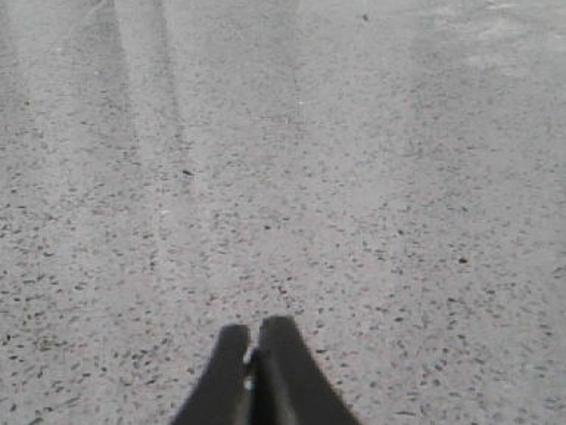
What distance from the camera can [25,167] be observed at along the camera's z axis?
1.081ft

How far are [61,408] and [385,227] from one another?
0.141m

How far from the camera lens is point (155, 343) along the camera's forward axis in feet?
0.757

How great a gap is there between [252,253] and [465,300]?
78 mm

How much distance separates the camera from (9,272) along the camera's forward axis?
261 mm

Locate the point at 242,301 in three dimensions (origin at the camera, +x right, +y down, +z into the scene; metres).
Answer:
(-0.014, 0.030, 0.249)

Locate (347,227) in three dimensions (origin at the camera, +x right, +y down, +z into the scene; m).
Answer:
(0.025, 0.006, 0.289)

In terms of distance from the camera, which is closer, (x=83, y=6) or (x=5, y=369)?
(x=5, y=369)

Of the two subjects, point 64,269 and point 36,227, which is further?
point 36,227

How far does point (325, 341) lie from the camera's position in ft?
0.762

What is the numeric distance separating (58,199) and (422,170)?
0.161 m

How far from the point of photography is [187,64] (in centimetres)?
44.9

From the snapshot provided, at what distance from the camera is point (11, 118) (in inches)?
14.73

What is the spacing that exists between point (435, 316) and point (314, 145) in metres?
0.132

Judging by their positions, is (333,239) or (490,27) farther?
(490,27)

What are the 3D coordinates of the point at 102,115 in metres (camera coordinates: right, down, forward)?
(-0.096, -0.051, 0.379)

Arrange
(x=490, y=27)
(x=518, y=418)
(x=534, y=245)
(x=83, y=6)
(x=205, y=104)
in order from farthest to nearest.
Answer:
(x=83, y=6), (x=490, y=27), (x=205, y=104), (x=534, y=245), (x=518, y=418)

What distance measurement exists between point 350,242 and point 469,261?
4.4 cm

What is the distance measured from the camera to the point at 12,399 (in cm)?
21.0

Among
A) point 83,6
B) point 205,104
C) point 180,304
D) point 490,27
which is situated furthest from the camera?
point 83,6

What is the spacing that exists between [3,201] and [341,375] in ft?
0.546

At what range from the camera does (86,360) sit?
0.223 metres

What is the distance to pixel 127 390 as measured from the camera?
213 mm
